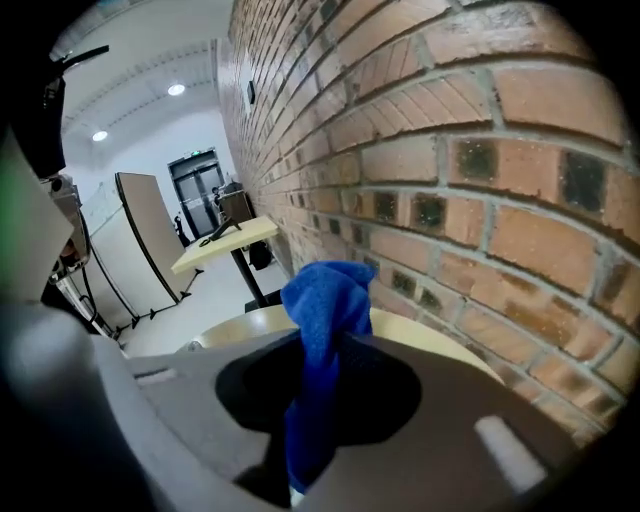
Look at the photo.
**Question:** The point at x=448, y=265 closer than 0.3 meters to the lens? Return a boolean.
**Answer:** True

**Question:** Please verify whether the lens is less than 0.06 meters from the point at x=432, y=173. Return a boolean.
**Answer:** False

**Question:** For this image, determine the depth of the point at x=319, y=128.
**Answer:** 0.248 meters.

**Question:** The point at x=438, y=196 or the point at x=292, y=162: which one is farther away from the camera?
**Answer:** The point at x=292, y=162.

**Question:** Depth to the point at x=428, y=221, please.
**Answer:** 0.158 meters.

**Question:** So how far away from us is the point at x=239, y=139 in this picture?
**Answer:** 1.179 meters.

